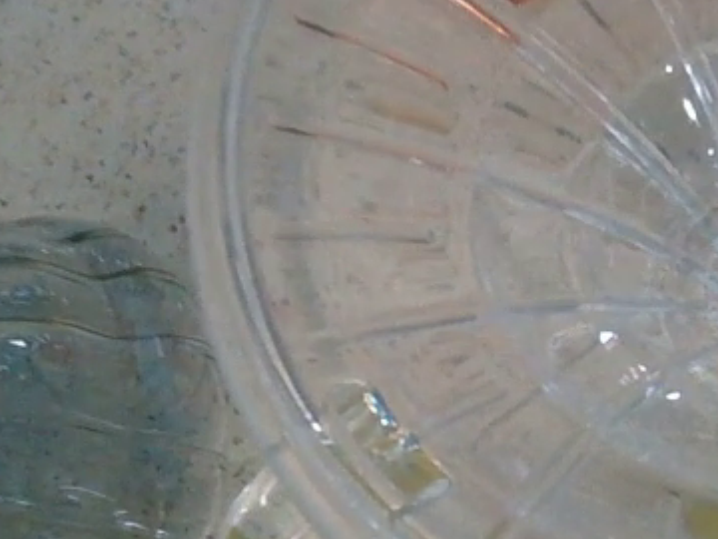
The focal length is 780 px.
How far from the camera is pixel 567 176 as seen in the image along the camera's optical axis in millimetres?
150

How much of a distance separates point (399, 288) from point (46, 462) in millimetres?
91

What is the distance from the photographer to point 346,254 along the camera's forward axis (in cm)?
17.1

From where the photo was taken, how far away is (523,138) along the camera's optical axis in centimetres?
15.9

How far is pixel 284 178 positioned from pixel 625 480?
102 millimetres

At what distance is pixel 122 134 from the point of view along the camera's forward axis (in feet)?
0.701

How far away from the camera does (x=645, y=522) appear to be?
12.3 cm

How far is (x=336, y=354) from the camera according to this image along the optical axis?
15.8 cm

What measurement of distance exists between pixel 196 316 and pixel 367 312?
0.042 metres

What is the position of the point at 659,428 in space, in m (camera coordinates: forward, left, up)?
(0.126, -0.050, -0.027)

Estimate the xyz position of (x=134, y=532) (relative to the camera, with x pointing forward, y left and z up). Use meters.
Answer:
(0.166, 0.047, -0.055)

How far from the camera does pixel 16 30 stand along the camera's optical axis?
25.3 cm

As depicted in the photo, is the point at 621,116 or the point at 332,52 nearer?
the point at 621,116

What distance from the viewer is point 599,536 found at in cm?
12.5

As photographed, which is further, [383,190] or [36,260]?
[36,260]

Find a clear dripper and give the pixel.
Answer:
(689, 284)

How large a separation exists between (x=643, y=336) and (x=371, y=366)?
0.053 meters

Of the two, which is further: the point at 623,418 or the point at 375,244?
the point at 375,244
